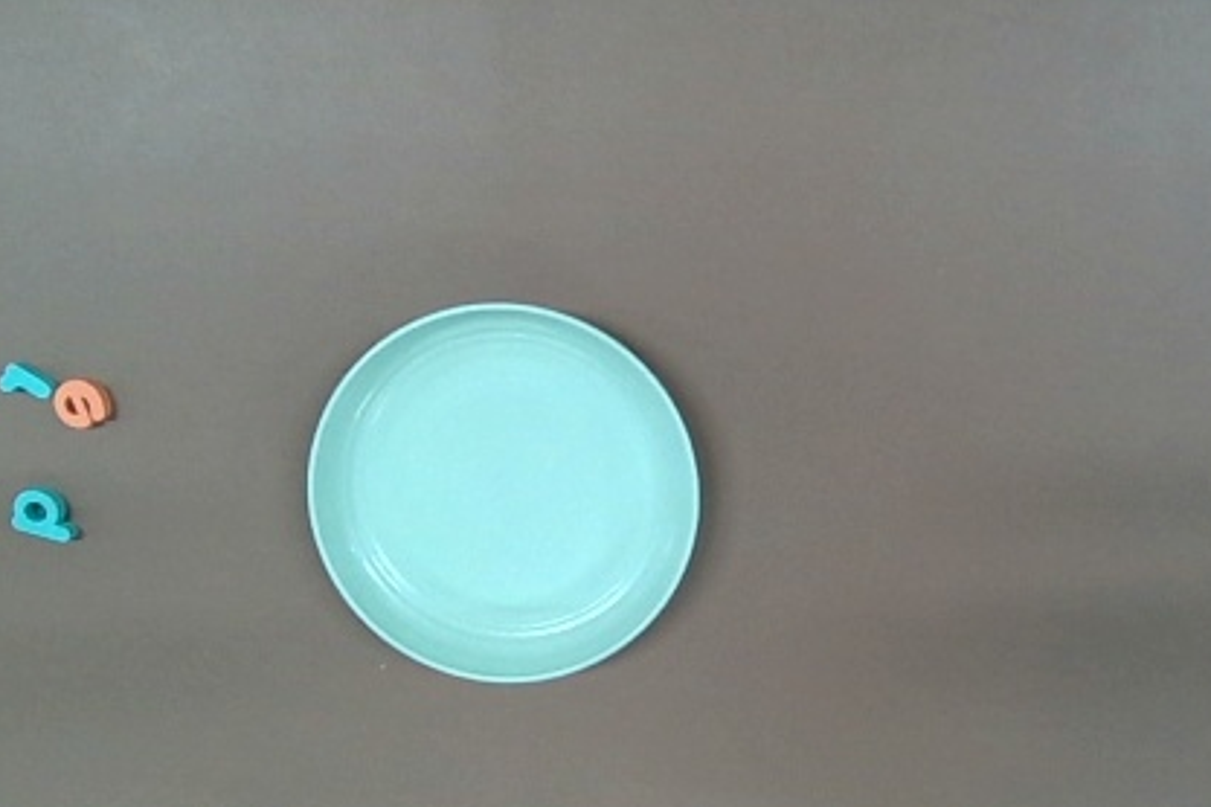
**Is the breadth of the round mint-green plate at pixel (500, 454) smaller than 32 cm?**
Yes.

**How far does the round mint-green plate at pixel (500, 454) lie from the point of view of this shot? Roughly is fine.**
About 59 cm.

